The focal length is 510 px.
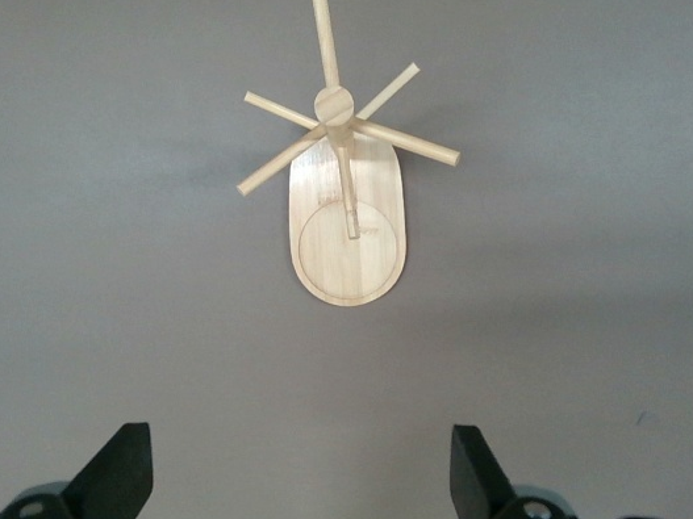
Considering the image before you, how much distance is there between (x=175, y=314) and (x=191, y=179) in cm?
17.1

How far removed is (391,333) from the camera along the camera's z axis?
2.083 feet

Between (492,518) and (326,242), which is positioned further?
(326,242)

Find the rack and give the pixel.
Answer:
(350,238)

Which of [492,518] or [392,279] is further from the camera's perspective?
[392,279]

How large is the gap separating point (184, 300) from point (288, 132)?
0.245m

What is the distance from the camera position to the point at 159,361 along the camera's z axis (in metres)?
0.645

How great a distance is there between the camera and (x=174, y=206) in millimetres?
620

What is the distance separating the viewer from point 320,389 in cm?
64.6

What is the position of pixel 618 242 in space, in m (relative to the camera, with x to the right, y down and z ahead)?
(0.326, -0.020, 0.617)

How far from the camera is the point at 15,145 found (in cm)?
61.2

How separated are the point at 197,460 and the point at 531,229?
51.7cm

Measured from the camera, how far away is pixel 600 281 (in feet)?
2.045

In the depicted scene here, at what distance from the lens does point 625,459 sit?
0.650m

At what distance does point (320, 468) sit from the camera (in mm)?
659

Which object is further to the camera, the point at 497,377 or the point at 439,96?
the point at 497,377

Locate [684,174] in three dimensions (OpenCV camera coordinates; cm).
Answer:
(39.8, -10.1, 60.7)

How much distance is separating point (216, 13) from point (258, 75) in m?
0.086
